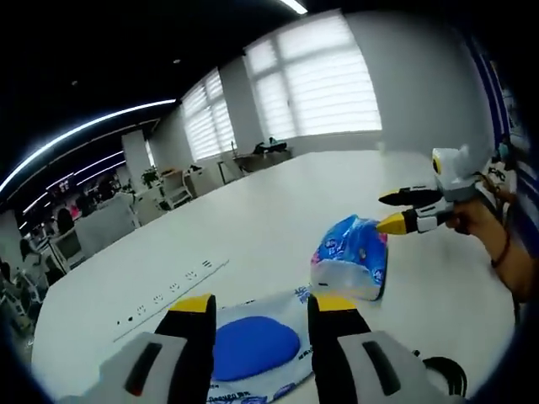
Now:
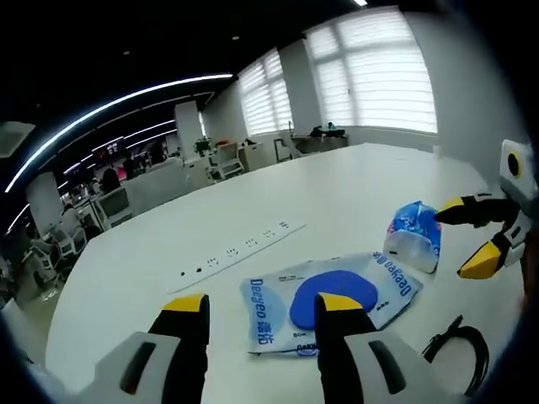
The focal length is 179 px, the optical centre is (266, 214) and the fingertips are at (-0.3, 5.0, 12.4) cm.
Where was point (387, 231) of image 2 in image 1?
[311, 262]
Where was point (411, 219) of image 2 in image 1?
[339, 243]
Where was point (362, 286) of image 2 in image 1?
[279, 333]
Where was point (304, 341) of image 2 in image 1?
[217, 393]
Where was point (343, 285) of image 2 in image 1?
[257, 334]
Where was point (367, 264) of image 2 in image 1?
[287, 305]
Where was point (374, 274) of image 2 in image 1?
[295, 317]
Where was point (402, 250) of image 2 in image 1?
[333, 280]
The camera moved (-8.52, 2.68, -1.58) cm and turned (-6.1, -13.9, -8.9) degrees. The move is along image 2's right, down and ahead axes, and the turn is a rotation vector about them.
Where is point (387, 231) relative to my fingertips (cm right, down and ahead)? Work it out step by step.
Match in image 1: (311, 262)
Lens distortion: too large to triangulate
Depth: about 23.4 cm
Right of the camera: about 19.3 cm
Down from the camera: about 2.8 cm
Offset = (right, down, depth) - fingertips = (19.3, 2.8, 23.4) - (-0.3, 5.0, 12.4) = (19.6, -2.2, 11.0) cm
Is that point where the fingertips would close? no
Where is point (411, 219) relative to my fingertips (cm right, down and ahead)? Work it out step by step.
Match in image 1: (339, 243)
Lens distortion: too large to triangulate
Depth: about 21.0 cm
Right of the camera: about 22.7 cm
Down from the camera: about 0.7 cm
Offset = (right, down, depth) - fingertips = (22.7, 0.7, 21.0) - (-0.3, 5.0, 12.4) = (23.0, -4.3, 8.6) cm
Is that point where the fingertips would close? no
